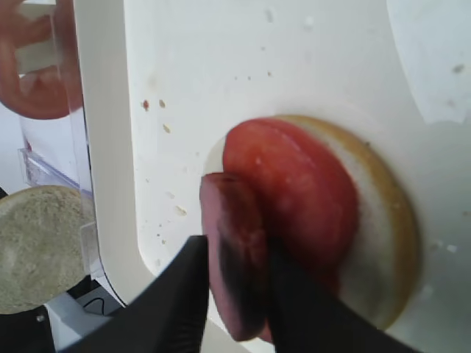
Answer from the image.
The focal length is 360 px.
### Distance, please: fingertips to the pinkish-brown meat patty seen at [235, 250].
~1.7 cm.

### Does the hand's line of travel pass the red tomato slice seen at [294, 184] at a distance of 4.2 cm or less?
Yes.

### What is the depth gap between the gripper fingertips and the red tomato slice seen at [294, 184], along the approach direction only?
~0.8 cm.

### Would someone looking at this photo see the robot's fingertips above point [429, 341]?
Yes.

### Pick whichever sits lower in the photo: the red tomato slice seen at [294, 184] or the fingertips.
The fingertips.

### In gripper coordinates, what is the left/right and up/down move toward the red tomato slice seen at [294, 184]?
Right 1.9 cm, up 2.6 cm.

